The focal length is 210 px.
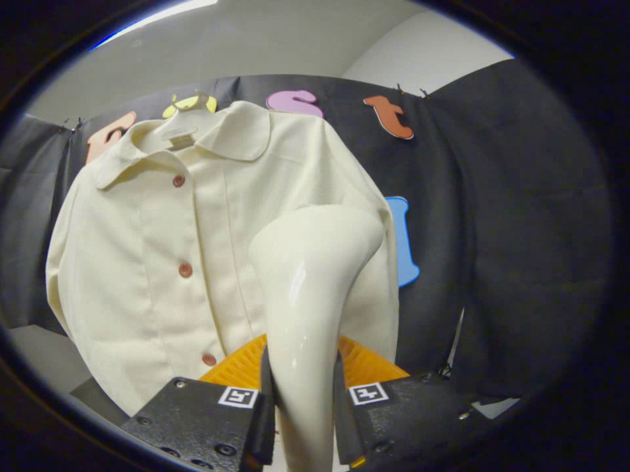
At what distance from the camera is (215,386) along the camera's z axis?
5.9cm

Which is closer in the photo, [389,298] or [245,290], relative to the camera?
[245,290]

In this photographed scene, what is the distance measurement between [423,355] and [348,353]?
2.454 feet

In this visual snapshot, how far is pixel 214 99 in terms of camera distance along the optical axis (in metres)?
0.54

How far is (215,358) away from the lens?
0.14 meters

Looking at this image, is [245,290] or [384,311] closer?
[245,290]

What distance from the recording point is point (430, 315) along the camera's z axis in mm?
601

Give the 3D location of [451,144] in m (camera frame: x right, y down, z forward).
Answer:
(0.637, -0.490, 0.757)

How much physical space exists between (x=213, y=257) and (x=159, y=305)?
0.08 m

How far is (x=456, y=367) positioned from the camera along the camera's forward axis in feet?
2.17

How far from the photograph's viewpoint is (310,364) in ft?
0.29

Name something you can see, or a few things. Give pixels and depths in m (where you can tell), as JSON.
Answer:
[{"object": "glossy cream plastic garment steamer", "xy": [309, 307], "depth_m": 0.103}, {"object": "cream button-front shirt", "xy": [154, 263], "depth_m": 0.155}, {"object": "black cloth wall", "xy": [522, 216]}, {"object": "orange ribbed disc", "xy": [364, 367], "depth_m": 0.088}, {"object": "hanger", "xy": [183, 128]}]

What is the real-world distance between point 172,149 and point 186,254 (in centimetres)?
15.6

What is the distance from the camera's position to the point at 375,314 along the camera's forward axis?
20.2 centimetres

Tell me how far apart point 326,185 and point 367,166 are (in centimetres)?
47.9

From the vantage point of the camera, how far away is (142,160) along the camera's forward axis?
16.6cm

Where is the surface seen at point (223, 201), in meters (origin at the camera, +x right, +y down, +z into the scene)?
(-0.086, -0.038, 0.189)

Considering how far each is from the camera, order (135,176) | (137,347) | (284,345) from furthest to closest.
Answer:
(135,176) → (137,347) → (284,345)
